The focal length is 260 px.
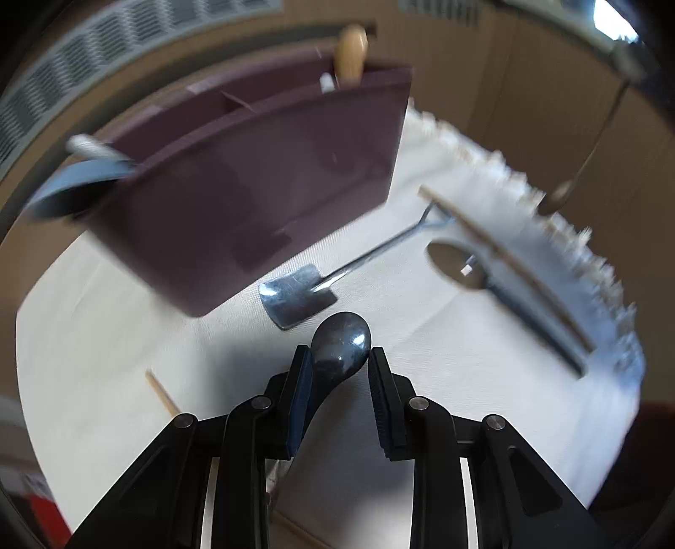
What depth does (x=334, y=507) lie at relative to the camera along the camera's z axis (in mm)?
100

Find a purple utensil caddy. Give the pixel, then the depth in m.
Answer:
(262, 203), 0.119 m

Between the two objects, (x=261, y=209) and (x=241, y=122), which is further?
(x=261, y=209)

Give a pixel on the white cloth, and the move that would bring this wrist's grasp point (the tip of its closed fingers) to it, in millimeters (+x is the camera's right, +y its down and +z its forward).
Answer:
[127,338], offset (-154, 4, 10)

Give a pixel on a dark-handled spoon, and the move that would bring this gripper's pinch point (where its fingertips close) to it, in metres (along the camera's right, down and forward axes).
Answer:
[460, 264], offset (0.084, -0.049, 0.034)

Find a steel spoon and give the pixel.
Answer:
(342, 342)

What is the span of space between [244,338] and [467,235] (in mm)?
170

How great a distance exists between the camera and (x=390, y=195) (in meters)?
0.20

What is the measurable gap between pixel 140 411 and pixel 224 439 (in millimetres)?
121

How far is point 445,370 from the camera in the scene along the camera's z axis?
0.14 meters

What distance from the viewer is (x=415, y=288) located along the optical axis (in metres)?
0.16

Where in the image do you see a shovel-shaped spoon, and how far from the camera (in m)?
(295, 296), 0.156 m

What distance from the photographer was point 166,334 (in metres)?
0.14

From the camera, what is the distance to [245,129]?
8.2cm

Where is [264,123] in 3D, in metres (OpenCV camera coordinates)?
(-0.029, -0.064, 0.085)

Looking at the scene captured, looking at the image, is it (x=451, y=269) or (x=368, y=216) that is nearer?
(x=451, y=269)

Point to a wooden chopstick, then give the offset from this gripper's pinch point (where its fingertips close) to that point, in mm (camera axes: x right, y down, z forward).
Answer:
(506, 258), offset (128, -55, 36)

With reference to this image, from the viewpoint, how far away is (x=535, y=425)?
0.370 feet

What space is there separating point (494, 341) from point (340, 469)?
11.9 centimetres

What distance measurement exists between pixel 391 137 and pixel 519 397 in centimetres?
18.3

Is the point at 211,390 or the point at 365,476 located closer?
the point at 365,476

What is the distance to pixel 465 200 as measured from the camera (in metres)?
0.19

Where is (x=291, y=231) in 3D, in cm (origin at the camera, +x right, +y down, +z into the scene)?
(-2.8, -3.2, 15.1)
